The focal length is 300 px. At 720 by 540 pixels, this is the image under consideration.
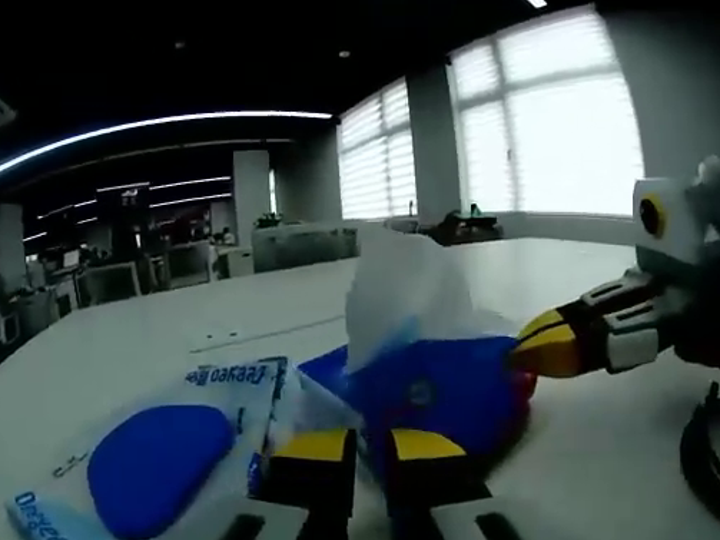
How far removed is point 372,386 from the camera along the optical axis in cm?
12.3

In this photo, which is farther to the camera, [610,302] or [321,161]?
[321,161]

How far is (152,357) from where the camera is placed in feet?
1.00

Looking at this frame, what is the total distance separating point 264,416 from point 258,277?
2.438 feet

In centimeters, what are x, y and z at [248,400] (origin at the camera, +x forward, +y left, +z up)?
(17.8, 7.5, -8.5)

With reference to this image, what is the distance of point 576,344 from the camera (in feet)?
0.44

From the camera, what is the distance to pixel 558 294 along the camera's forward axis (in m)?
0.42

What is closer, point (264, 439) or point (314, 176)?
point (264, 439)

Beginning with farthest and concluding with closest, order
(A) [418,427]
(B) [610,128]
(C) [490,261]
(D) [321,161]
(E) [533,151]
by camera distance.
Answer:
(D) [321,161]
(E) [533,151]
(B) [610,128]
(C) [490,261]
(A) [418,427]

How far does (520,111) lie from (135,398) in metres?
2.87

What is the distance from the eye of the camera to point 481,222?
221.5cm

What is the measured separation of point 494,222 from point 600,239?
0.86 meters

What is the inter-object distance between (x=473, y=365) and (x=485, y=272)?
549 millimetres

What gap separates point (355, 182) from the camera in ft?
13.71

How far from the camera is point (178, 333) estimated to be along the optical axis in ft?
1.30

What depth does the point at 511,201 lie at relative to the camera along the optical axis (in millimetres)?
2320

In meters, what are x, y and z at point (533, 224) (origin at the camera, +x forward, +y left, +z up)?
(2.139, -1.386, 0.385)

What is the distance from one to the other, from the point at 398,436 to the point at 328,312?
35.8 cm

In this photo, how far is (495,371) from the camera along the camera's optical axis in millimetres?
141

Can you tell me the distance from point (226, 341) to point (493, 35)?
328.3cm

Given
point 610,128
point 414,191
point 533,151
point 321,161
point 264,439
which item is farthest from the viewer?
point 321,161

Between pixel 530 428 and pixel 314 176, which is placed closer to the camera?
pixel 530 428

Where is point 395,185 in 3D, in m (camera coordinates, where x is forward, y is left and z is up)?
(3.506, -0.417, 1.009)
